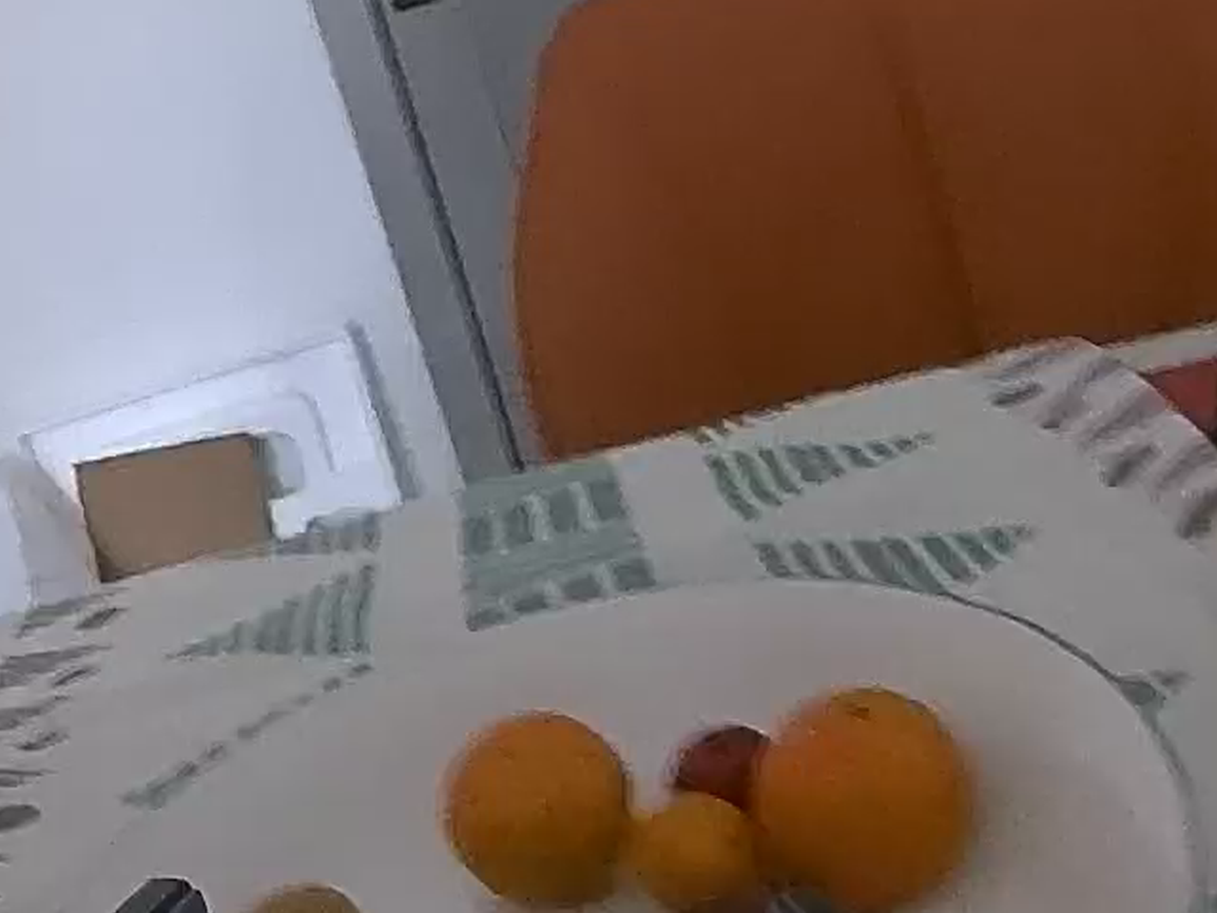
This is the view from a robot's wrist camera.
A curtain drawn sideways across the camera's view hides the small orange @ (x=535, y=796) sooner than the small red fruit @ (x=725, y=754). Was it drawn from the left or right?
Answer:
Left.
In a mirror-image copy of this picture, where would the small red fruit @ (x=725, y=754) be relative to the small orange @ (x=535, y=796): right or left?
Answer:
Left.
